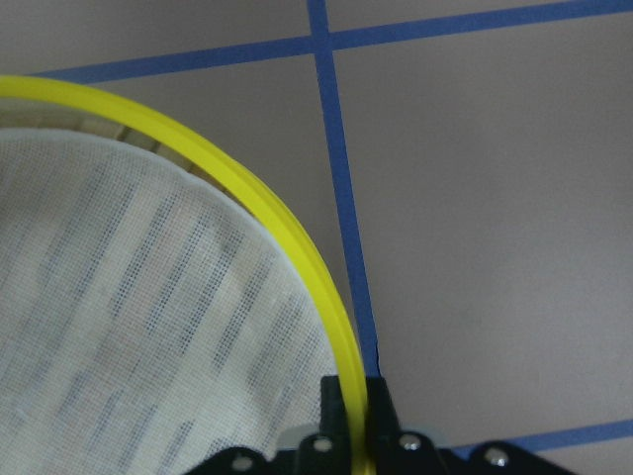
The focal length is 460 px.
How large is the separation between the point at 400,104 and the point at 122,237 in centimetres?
15.7

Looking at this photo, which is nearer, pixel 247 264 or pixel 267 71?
pixel 247 264

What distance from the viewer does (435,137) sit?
9.79 inches

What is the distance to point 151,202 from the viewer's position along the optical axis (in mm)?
175

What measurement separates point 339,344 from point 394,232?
0.402ft

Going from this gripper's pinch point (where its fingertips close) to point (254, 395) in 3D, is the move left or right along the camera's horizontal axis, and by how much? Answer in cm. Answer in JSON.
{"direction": "left", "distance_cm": 3.7}

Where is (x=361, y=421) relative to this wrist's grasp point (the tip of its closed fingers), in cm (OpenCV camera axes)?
(0.1, -0.3, -2.1)

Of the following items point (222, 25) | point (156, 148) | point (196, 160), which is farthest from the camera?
point (222, 25)

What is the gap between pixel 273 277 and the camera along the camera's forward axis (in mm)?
171

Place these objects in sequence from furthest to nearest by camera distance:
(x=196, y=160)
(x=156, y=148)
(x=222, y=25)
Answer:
(x=222, y=25) > (x=156, y=148) > (x=196, y=160)

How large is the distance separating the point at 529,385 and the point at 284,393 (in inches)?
6.04

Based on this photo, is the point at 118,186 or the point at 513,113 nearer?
the point at 118,186

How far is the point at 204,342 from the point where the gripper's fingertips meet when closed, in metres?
0.063

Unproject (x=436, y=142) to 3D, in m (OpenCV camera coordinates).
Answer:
(0.062, -0.050, 0.249)

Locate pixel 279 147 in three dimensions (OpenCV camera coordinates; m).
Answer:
(-0.023, -0.047, 0.248)

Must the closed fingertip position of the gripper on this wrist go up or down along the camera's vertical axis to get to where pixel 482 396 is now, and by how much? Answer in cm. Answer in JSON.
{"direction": "down", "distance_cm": 2.9}

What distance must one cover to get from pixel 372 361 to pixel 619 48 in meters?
0.219

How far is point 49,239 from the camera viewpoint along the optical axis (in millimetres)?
178

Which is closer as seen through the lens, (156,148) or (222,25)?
(156,148)

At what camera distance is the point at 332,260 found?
0.249 m

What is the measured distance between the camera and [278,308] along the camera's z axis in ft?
0.562

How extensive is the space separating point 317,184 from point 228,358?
0.109 m

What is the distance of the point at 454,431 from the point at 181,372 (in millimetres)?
156

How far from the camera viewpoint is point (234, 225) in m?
0.172

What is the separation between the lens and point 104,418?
0.600 ft

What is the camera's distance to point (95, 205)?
0.580 ft

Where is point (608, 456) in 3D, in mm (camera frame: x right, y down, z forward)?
(159, 124, 252)
